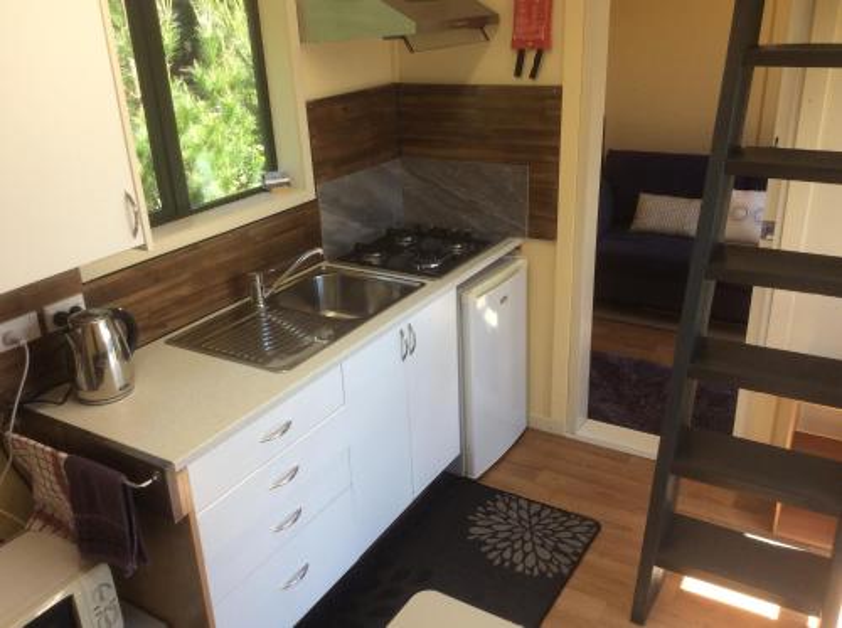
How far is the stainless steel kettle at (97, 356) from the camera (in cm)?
186.6
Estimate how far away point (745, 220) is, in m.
4.230
